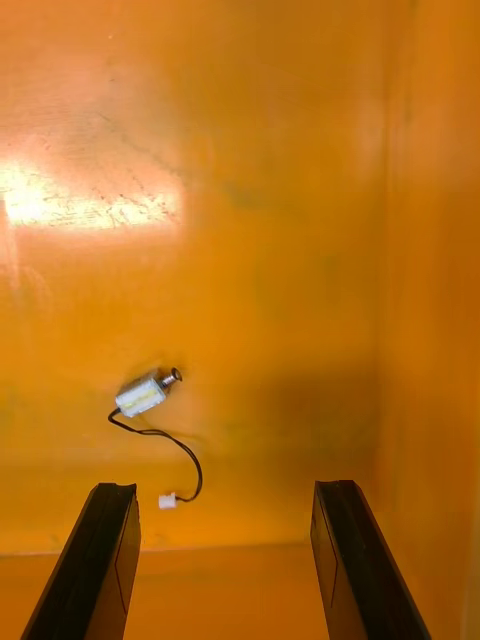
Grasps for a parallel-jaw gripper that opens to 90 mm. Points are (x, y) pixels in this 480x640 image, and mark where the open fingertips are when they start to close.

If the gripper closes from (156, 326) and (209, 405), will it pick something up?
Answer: No

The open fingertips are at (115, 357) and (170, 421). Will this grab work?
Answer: Yes

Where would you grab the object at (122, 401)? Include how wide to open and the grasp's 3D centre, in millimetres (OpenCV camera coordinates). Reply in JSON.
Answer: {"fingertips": [[129, 354], [173, 416]], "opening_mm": 34, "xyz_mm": [-34, 33, 170]}

